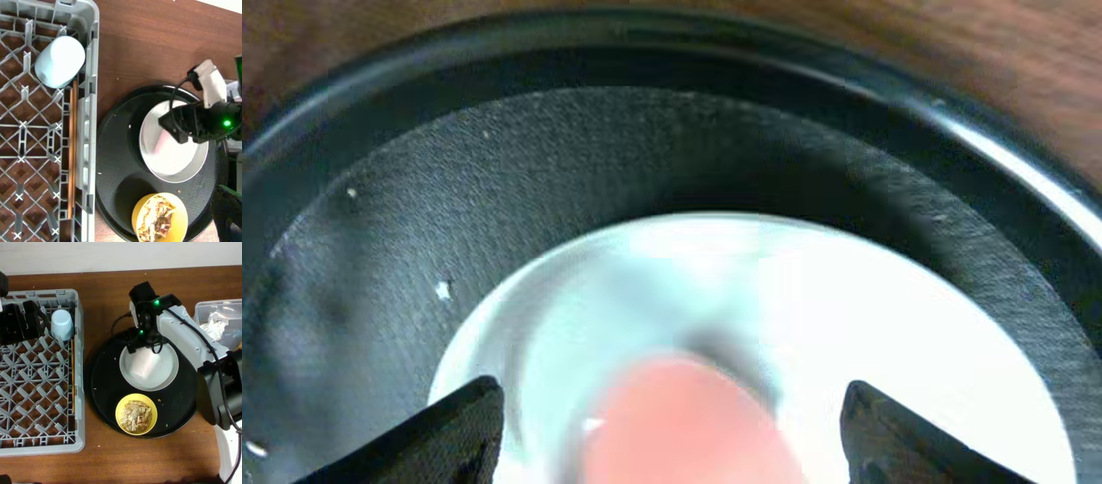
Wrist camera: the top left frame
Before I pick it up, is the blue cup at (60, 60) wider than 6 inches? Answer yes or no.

no

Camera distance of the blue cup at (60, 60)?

13.3 inches

